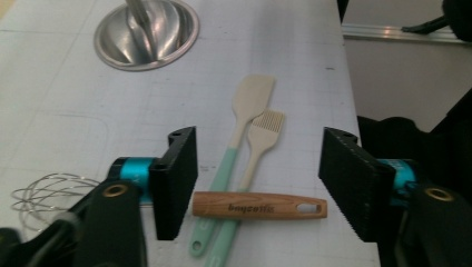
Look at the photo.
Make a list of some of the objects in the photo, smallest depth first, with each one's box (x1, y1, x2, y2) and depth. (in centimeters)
1. brown wooden handle: [193, 191, 327, 220]; 20.8 cm
2. metal wire whisk: [11, 174, 100, 238]; 23.8 cm
3. mint green pastry brush: [189, 75, 275, 257]; 28.5 cm
4. silver metal bowl: [95, 0, 199, 71]; 33.0 cm

